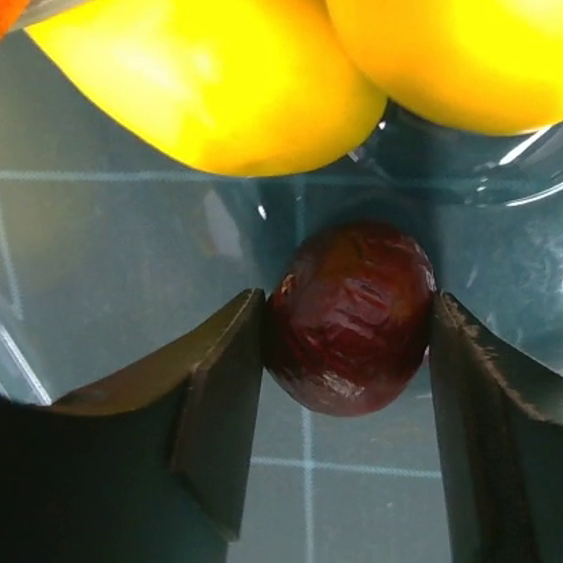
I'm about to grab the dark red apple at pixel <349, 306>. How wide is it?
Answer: I'd put it at 1.6 in.
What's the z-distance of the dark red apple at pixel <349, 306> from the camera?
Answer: Its depth is about 5.0 in.
